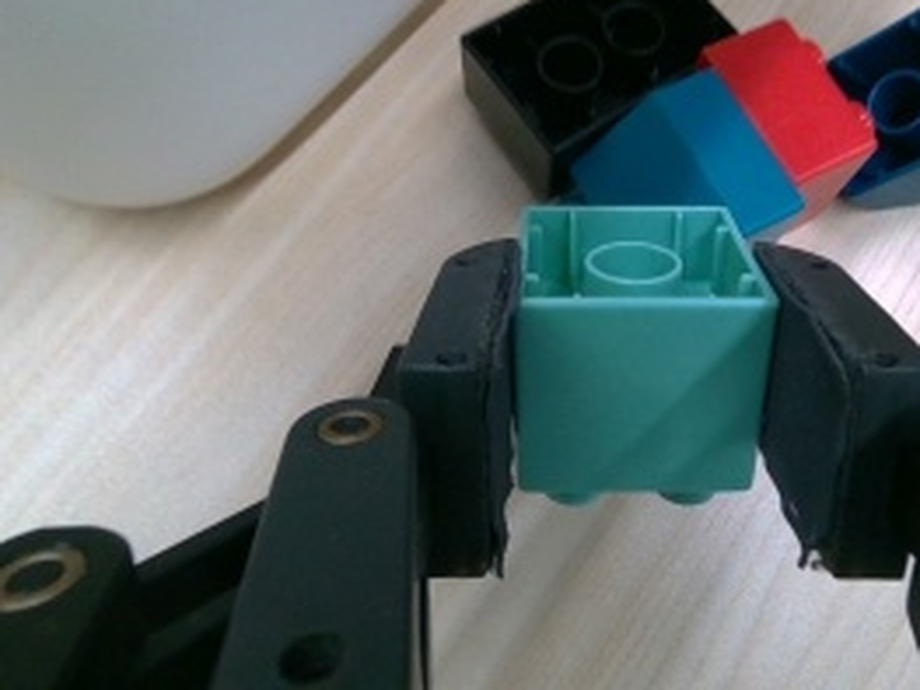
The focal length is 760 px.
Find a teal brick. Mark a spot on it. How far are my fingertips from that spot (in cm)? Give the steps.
Where the fingertips would meet: pixel (638, 320), depth ≈ 11.4 cm
Teal brick: pixel (638, 359), depth ≈ 8.3 cm
Ahead = object depth - fingertip depth = 8.3 - 11.4 = -3.1 cm
Right of the fingertips ≈ -0.3 cm
Down from the fingertips ≈ 0.2 cm
Total distance = √(ahead² + right² + down²) = √((-3.1)² + (-0.3)² + 0.2²) = 3.1 cm
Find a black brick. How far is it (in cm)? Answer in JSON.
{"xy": [603, 50], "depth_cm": 15.3}
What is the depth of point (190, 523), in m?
0.135
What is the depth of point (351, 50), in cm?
15.4
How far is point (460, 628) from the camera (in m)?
0.131
